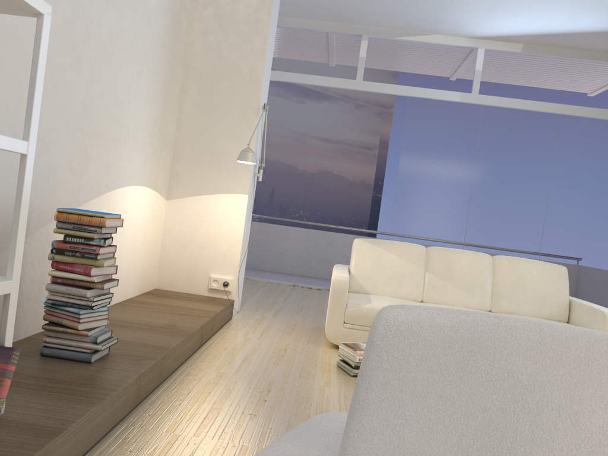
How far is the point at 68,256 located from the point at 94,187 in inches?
34.7

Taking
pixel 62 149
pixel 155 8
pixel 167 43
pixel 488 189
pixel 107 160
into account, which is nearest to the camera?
pixel 62 149

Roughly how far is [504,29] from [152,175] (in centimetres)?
482

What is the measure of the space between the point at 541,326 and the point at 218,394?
2.21 meters

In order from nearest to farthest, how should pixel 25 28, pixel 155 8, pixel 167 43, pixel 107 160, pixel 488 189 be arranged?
pixel 25 28, pixel 107 160, pixel 155 8, pixel 167 43, pixel 488 189

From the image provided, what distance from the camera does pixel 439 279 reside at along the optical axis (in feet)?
14.7

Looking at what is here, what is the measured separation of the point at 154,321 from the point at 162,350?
0.66 m

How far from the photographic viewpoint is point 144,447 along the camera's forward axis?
2036 millimetres

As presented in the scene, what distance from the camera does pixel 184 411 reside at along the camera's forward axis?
2.44 m

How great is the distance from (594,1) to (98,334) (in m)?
5.76

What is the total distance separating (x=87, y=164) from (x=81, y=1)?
0.89 m

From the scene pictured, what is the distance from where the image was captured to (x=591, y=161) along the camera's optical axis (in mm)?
6910

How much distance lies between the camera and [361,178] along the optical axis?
45.5 ft

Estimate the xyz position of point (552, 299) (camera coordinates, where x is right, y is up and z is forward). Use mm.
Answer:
(2088, -601, 4425)

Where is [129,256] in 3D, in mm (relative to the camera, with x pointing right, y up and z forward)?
(-1307, -211, 3935)

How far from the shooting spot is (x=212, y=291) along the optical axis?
15.1 ft

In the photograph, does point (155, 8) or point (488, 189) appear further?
point (488, 189)

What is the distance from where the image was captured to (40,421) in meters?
1.79

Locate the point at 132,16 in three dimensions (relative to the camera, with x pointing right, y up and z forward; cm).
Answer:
(-112, 138, 344)

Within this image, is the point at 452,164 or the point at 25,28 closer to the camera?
the point at 25,28

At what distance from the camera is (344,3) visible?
639 cm

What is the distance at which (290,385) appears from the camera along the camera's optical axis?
9.86ft

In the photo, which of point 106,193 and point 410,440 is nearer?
point 410,440
